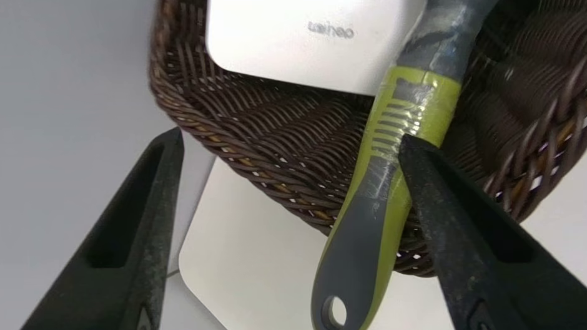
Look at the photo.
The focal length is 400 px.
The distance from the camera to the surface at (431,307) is 11in.
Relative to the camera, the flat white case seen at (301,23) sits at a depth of 8in.
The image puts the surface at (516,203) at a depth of 6in.
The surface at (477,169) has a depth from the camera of 7in.
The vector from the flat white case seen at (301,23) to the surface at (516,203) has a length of 5in.
